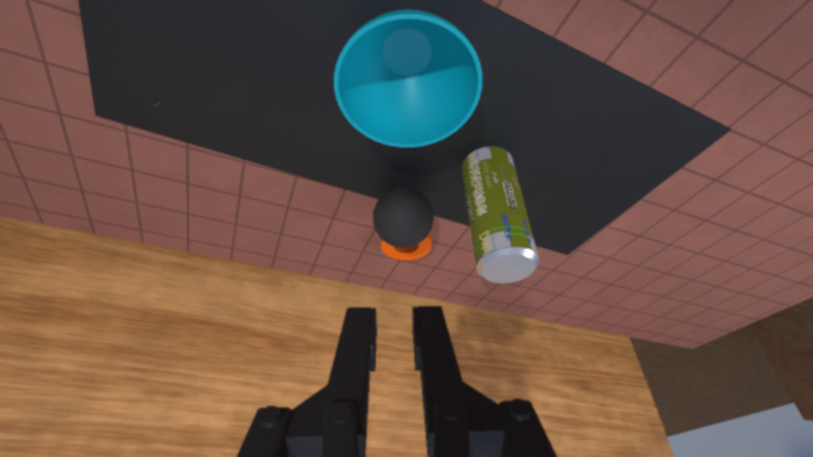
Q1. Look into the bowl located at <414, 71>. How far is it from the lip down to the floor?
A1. about 5.3 centimeters

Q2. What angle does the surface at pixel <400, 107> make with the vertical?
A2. about 35 degrees

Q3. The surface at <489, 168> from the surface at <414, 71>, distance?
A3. about 11.4 centimeters

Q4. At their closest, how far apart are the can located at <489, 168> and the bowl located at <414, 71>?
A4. about 7.0 centimeters

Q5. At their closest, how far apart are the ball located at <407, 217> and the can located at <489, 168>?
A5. about 4.1 centimeters

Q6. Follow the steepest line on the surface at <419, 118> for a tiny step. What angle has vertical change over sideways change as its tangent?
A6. about 61 degrees

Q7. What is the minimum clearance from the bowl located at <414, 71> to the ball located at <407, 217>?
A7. about 8.7 centimeters

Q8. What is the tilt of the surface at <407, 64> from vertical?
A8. about 90 degrees

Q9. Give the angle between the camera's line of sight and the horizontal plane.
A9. about 39 degrees

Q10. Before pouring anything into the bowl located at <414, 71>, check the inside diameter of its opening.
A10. about 10.2 centimeters

